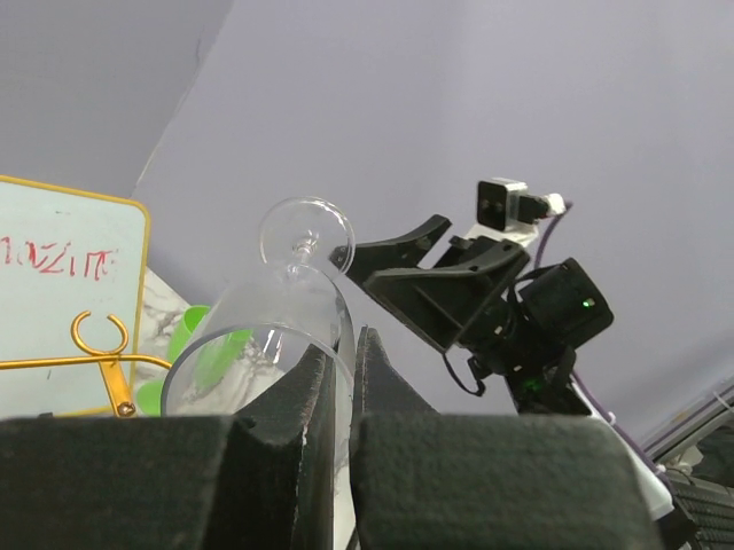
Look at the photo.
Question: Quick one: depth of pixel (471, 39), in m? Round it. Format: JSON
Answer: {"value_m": 0.67}

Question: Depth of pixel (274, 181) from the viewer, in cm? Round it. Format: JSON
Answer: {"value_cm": 82}

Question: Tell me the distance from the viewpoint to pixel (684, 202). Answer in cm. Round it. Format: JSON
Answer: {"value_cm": 65}

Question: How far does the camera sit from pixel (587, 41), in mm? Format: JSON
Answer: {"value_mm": 631}

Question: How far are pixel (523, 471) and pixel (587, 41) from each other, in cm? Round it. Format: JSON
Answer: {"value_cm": 76}

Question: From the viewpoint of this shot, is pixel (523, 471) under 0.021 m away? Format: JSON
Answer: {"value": false}

